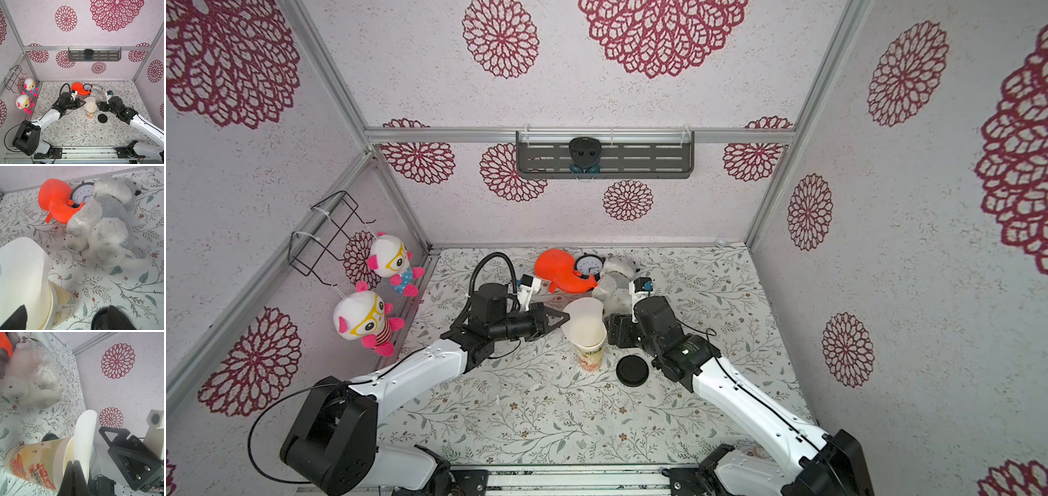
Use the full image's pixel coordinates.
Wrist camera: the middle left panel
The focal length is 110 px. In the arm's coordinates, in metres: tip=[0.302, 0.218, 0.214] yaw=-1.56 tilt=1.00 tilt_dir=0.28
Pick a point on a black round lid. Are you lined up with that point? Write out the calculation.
Black round lid: at (99, 327)
Where the gripper would land if lowered straight down: (98, 313)
Offset right in the image ≈ 0.001 m
Offset up in the image ≈ -0.026 m
Image right, in the arm's axes = (cos(yaw), sin(yaw)) = (cos(-1.56), sin(-1.56)) = (0.011, -1.000)
Image up, in the arm's axes = (-sin(yaw), cos(yaw)) = (1.000, 0.011)
Move = offset right * image right + offset up * image up = 0.001 * (0.011, -1.000) + (-0.026) * (1.000, 0.011) = (-0.026, -0.001) m
Target = tip + move = (0.302, 0.218) + (-0.026, -0.001) = (0.276, 0.217) m
Distance to move = sqrt((-0.026)^2 + (-0.001)^2) = 0.026 m
Lined up (within 0.02 m)? 0.026 >= 0.02, so no
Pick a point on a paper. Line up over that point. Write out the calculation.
Paper: at (17, 273)
Where the gripper would land if lowered straight down: (98, 313)
Offset right in the image ≈ -0.080 m
Offset up in the image ≈ 0.044 m
Image right, in the arm's axes = (cos(yaw), sin(yaw)) = (cos(-1.56), sin(-1.56)) = (0.011, -1.000)
Image up, in the arm's axes = (-sin(yaw), cos(yaw)) = (1.000, 0.011)
Move = offset right * image right + offset up * image up = -0.080 * (0.011, -1.000) + 0.044 * (1.000, 0.011) = (0.043, 0.080) m
Target = tip + move = (0.302, 0.218) + (0.043, 0.080) = (0.345, 0.298) m
Distance to move = sqrt(0.043^2 + 0.080^2) = 0.091 m
Lined up before the move (within 0.02 m)? 0.091 >= 0.02, so no
